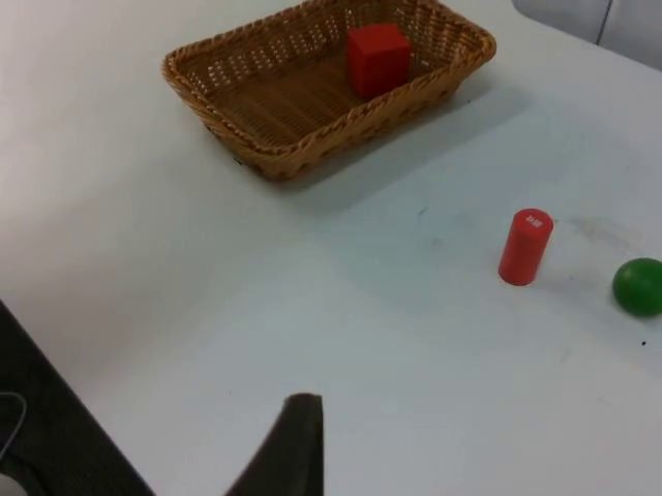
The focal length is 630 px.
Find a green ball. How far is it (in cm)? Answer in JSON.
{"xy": [637, 279], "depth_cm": 46.2}
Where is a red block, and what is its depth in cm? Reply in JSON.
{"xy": [378, 49], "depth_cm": 60.4}
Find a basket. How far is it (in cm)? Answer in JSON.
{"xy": [265, 83], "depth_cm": 66.3}
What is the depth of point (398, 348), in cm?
46.1
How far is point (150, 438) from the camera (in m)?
0.415
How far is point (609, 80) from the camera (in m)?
0.693
